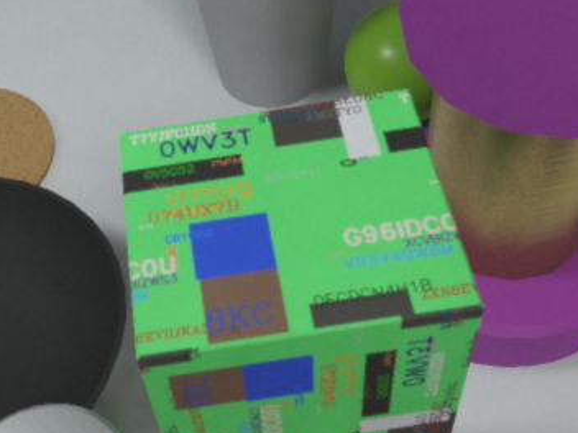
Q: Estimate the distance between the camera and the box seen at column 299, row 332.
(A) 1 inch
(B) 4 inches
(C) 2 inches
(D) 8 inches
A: (D) 8 inches
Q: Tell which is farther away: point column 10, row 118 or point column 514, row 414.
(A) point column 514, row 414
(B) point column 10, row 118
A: (B) point column 10, row 118
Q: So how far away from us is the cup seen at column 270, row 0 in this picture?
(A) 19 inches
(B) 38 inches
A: (A) 19 inches
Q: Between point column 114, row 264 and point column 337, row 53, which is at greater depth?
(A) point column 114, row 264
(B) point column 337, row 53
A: (B) point column 337, row 53
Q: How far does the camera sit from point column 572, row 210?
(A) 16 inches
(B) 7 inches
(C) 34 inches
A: (A) 16 inches
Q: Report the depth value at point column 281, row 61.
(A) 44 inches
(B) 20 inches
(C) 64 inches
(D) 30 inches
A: (B) 20 inches
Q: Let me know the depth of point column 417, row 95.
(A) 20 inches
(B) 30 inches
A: (A) 20 inches
